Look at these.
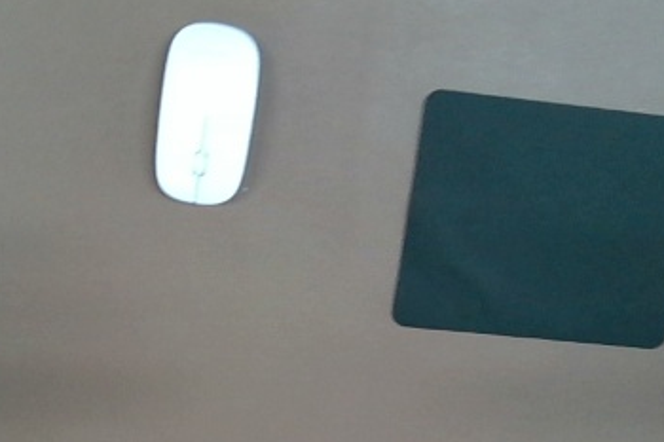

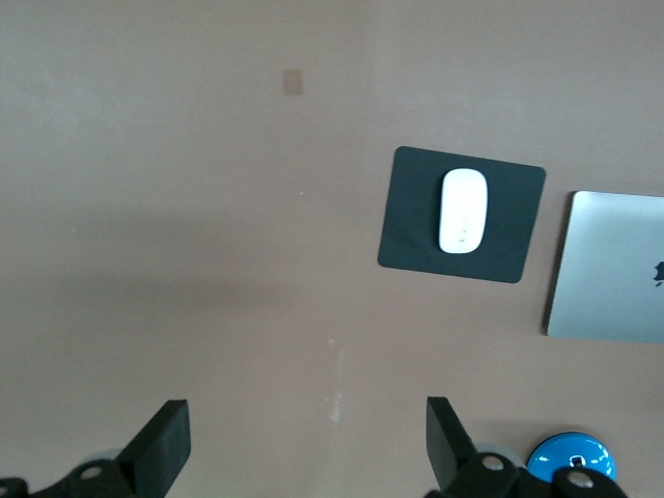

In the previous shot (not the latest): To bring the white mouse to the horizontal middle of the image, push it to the right.
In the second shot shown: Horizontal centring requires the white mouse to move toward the left.
